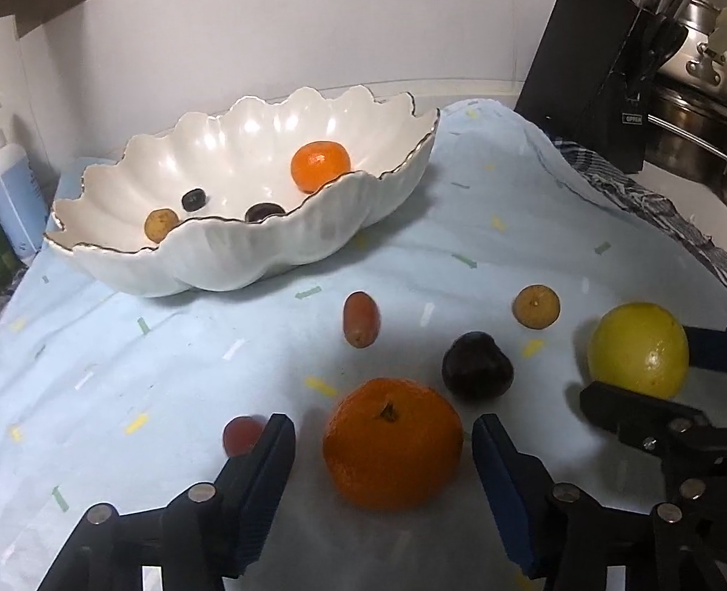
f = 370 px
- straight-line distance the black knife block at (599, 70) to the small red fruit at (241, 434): 17in
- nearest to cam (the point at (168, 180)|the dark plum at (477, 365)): The dark plum at (477, 365)
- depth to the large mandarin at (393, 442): 4in
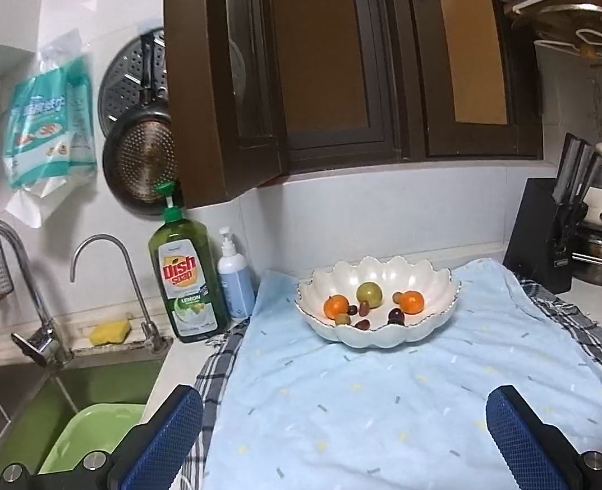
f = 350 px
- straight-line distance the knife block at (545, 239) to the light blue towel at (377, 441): 20in
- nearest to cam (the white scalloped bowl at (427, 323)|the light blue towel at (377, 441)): The light blue towel
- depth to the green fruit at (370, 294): 24in
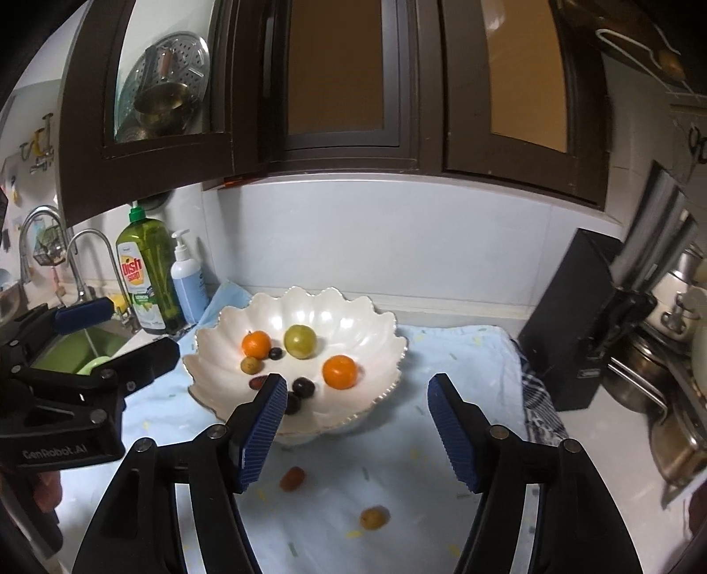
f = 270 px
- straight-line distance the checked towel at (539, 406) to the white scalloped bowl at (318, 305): 15in
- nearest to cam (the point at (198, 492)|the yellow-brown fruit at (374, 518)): The point at (198, 492)
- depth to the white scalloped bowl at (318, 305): 18in
